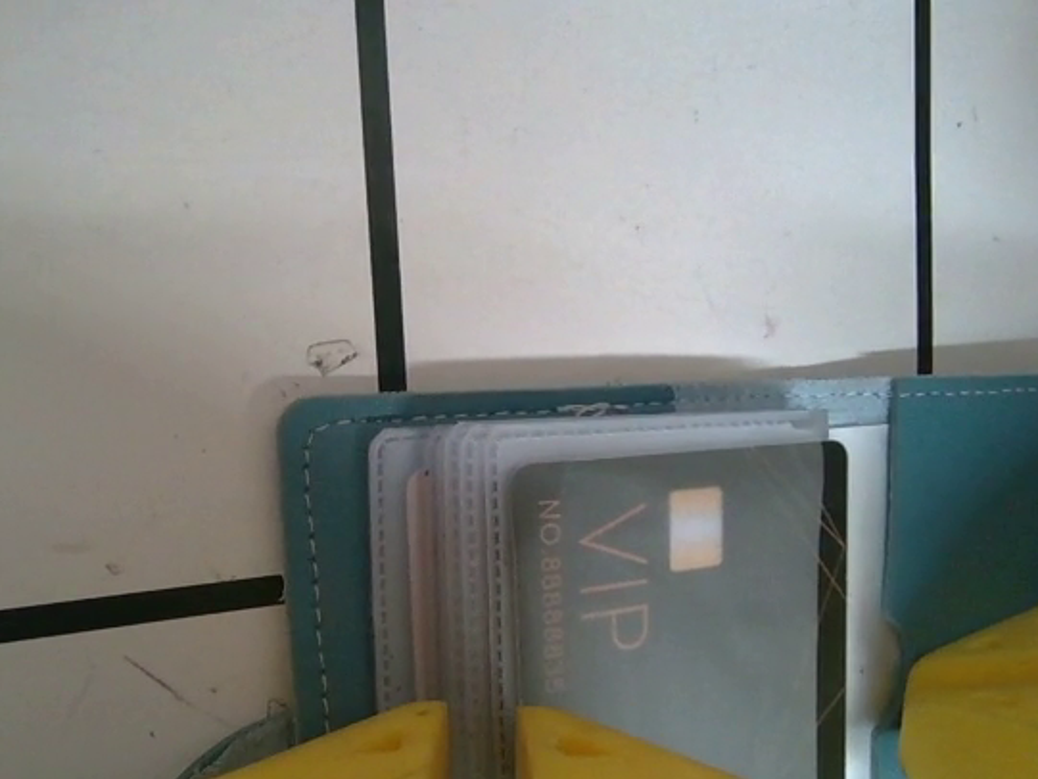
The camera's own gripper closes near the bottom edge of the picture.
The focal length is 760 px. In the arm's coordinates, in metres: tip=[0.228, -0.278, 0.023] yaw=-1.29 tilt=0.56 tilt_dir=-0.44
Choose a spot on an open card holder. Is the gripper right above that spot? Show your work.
Open card holder: at (327, 557)
Spot straight below the gripper: (481, 739)
Offset right in the image ≈ -0.017 m
Offset up in the image ≈ 0.021 m
Image right, in the arm's axes = (cos(yaw), sin(yaw)) = (cos(-1.29), sin(-1.29)) = (0.277, -0.961)
Image up, in the arm's axes = (-sin(yaw), cos(yaw)) = (0.961, 0.277)
Move = offset right * image right + offset up * image up = -0.017 * (0.277, -0.961) + 0.021 * (0.961, 0.277) = (0.015, 0.022) m
New position = tip + move = (0.228, -0.278) + (0.015, 0.022) = (0.243, -0.256) m
Distance to move = sqrt(0.015^2 + 0.022^2) = 0.027 m
Lined up (within 0.02 m)? 0.027 >= 0.02, so no
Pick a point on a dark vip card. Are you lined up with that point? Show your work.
Dark vip card: at (687, 614)
Spot straight below the gripper: (481, 739)
Offset right in the image ≈ 0.029 m
Offset up in the image ≈ 0.014 m
Image right, in the arm's axes = (cos(yaw), sin(yaw)) = (cos(-1.29), sin(-1.29)) = (0.277, -0.961)
Image up, in the arm's axes = (-sin(yaw), cos(yaw)) = (0.961, 0.277)
Move = offset right * image right + offset up * image up = 0.029 * (0.277, -0.961) + 0.014 * (0.961, 0.277) = (0.021, -0.024) m
New position = tip + move = (0.228, -0.278) + (0.021, -0.024) = (0.249, -0.302) m
Distance to move = sqrt(0.021^2 + (-0.024)^2) = 0.032 m
Lined up (within 0.02 m)? 0.032 >= 0.02, so no
